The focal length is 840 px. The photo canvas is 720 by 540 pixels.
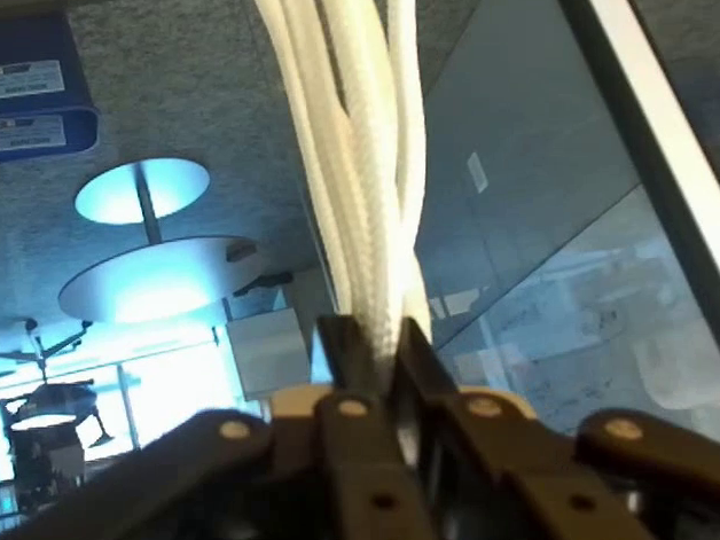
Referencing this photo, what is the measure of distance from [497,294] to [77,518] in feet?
11.400

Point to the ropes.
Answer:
[367, 92]

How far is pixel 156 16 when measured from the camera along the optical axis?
2.516m

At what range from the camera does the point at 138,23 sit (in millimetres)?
2506

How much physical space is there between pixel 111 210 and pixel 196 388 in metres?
1.691

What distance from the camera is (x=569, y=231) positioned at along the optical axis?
2940 mm

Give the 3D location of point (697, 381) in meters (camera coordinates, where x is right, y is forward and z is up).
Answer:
(0.916, 2.527, -0.307)

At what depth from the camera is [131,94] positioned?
2.840 m

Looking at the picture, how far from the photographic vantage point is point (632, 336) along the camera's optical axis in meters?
2.761

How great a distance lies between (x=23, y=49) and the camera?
2193mm

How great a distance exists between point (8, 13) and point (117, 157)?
103.5cm

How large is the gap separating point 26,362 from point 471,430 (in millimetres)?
4705

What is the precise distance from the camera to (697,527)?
128 mm

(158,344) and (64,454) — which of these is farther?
(158,344)

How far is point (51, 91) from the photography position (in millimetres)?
2169

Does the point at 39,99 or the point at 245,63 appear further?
the point at 245,63

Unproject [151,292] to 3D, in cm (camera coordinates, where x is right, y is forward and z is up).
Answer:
(-88.3, 348.3, -9.9)

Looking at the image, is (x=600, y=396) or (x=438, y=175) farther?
(x=438, y=175)
